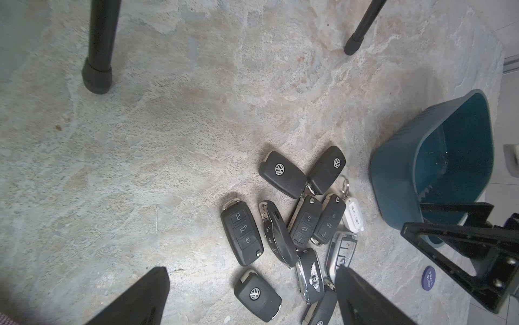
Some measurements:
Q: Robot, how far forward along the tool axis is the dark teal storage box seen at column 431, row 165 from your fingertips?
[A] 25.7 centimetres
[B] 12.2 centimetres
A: [A]
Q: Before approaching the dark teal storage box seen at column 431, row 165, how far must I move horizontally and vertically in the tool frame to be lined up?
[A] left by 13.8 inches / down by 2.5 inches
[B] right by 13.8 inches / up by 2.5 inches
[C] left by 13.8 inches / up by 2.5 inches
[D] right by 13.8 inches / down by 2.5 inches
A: [D]
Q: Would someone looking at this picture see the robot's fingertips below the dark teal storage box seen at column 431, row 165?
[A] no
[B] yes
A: [B]
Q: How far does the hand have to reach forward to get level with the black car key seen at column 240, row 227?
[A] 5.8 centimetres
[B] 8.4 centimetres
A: [B]
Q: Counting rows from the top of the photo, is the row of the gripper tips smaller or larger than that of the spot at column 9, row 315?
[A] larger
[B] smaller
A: [B]
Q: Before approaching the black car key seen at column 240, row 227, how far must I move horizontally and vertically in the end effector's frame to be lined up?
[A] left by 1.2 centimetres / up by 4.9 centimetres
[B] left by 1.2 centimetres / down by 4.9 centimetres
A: [B]
